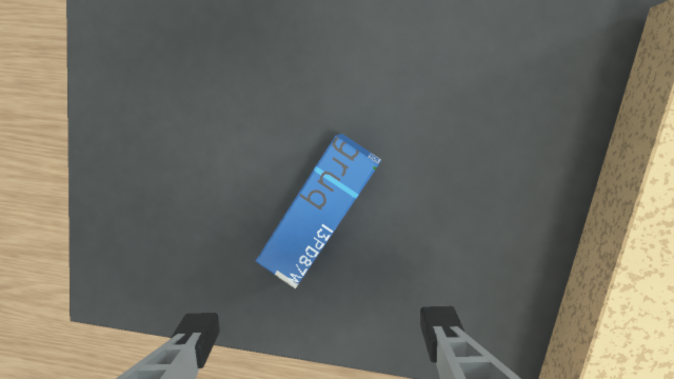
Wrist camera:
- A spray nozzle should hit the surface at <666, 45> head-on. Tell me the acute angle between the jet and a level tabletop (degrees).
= 0
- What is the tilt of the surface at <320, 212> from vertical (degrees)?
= 90
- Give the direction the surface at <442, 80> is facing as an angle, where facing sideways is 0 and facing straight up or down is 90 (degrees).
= 90
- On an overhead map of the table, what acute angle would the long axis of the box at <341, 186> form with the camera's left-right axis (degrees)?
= 57
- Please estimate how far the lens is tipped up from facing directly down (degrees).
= 13
